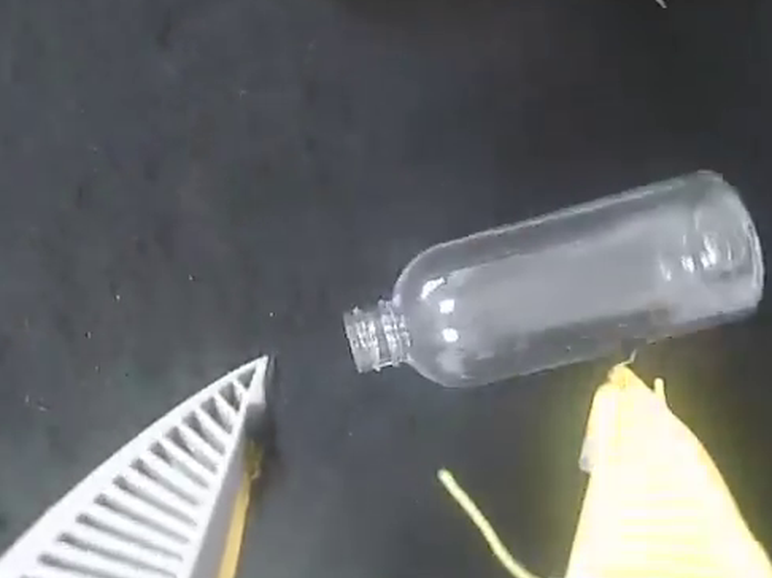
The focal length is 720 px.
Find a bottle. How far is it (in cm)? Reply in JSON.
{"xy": [655, 262], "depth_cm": 20.1}
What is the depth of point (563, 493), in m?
0.236
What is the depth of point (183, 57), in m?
0.235
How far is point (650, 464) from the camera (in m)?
0.103
